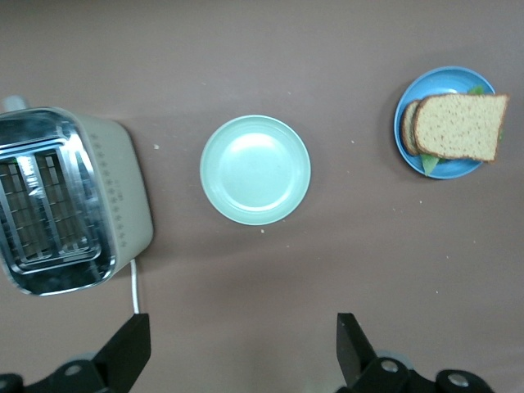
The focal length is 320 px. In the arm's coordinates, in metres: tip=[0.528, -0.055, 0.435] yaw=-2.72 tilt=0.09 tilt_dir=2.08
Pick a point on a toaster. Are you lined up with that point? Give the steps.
Toaster: at (75, 216)
Going straight down, the gripper lands at: (257, 192)
Offset right in the image ~ -0.247 m
Offset up in the image ~ -0.003 m
Image right, in the arm's axes = (cos(yaw), sin(yaw)) = (cos(-2.72), sin(-2.72)) = (-0.912, -0.409)
Image up, in the arm's axes = (-sin(yaw), cos(yaw)) = (0.409, -0.912)
Move = offset right * image right + offset up * image up = -0.247 * (-0.912, -0.409) + (-0.003) * (0.409, -0.912) = (0.224, 0.104) m
Goal = tip + move = (0.528, -0.055) + (0.224, 0.104) = (0.752, 0.049) m
Length of the move = sqrt(0.224**2 + 0.104**2) = 0.247 m
Lined up (within 0.02 m)? 0.247 >= 0.02, so no
